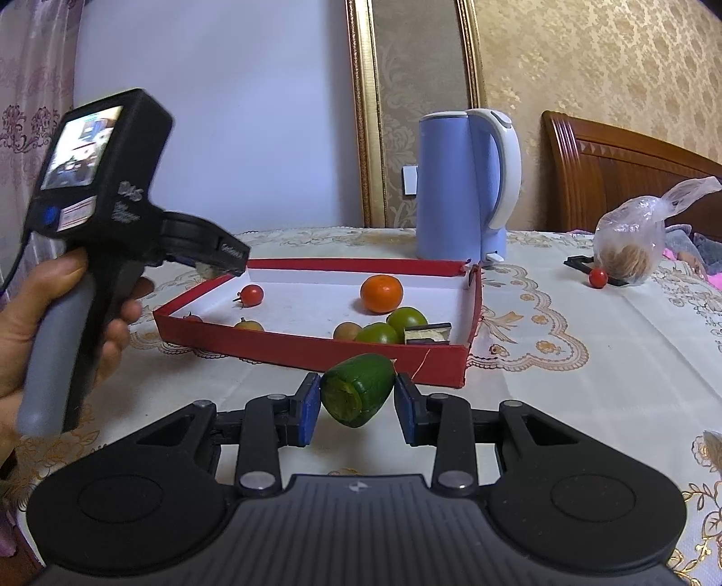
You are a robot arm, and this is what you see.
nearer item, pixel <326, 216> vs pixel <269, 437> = pixel <269, 437>
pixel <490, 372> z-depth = 0.238m
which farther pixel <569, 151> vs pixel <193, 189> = pixel <193, 189>
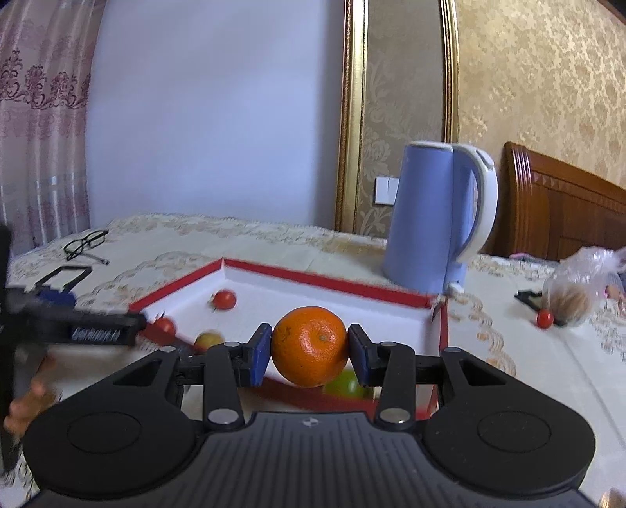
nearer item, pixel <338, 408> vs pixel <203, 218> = pixel <338, 408>
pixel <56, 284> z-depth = 0.362m
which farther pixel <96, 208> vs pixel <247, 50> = pixel <96, 208>
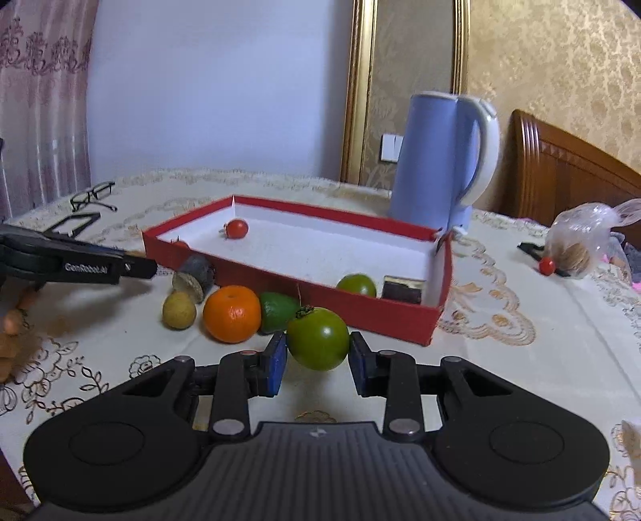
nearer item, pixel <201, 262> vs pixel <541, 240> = pixel <201, 262>
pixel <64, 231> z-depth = 0.373m
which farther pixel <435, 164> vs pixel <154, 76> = pixel <154, 76>
